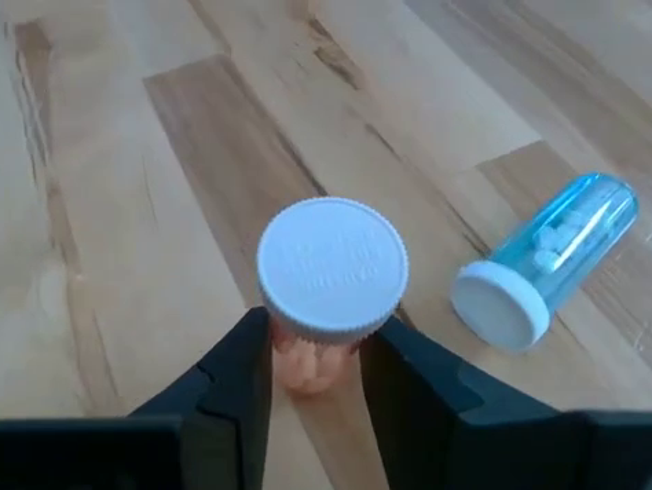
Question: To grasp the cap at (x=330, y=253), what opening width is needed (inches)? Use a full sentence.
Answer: The cap at (x=330, y=253) has a width of 1.0 inches.

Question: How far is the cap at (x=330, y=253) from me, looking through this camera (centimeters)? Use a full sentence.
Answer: The cap at (x=330, y=253) sits 7.5 centimeters from the camera.

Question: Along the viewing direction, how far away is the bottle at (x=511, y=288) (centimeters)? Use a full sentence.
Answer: The bottle at (x=511, y=288) lies at roughly 11.5 centimeters from the camera.

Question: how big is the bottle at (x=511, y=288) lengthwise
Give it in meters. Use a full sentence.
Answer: The longest side of the bottle at (x=511, y=288) is approximately 0.066 meters.

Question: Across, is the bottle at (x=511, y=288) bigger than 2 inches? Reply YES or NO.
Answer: NO

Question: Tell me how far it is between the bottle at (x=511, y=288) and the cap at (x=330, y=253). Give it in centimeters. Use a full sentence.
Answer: Taking depth into account, the bottle at (x=511, y=288) and the cap at (x=330, y=253) are 6.6 centimeters apart.

